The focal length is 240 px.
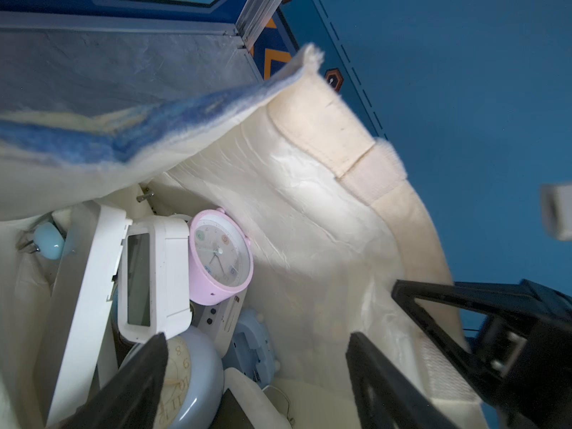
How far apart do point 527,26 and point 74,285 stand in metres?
0.57

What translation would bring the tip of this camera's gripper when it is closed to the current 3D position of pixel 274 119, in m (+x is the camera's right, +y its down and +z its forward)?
(0.004, -0.091, 0.017)

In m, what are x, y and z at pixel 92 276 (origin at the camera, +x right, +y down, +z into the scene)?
(-0.147, 0.044, 0.168)

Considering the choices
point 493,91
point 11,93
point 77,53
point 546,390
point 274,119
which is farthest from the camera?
point 493,91

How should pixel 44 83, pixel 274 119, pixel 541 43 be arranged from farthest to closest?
pixel 541 43 → pixel 44 83 → pixel 274 119

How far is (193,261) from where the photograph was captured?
201 millimetres

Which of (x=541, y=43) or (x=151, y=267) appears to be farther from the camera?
(x=541, y=43)

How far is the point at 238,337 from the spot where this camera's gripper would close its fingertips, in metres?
0.21

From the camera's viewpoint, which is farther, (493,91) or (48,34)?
(493,91)

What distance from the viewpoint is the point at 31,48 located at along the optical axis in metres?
0.26

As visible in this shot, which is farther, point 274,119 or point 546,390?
point 546,390

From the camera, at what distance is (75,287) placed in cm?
16.8

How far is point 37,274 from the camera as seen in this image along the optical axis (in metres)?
0.21

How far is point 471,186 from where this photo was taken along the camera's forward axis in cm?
44.4

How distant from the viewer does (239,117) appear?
87 millimetres

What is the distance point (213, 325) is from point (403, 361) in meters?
0.18

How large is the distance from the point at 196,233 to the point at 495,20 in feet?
1.53

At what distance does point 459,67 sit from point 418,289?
36.4 centimetres

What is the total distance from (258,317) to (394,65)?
444 millimetres

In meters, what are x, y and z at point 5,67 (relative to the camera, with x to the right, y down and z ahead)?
(-0.329, -0.161, 0.243)

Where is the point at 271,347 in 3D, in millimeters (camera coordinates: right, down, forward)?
(-20, 152, 296)

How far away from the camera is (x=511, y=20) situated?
0.34 m

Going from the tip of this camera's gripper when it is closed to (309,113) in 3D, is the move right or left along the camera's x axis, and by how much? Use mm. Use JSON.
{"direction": "right", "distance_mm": 20}

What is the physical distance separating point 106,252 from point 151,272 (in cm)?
3.9

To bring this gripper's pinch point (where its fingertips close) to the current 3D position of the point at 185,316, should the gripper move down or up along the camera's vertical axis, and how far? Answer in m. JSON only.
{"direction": "down", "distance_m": 0.027}

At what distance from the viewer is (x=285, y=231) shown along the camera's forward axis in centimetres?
24.6

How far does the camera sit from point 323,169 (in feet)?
0.49
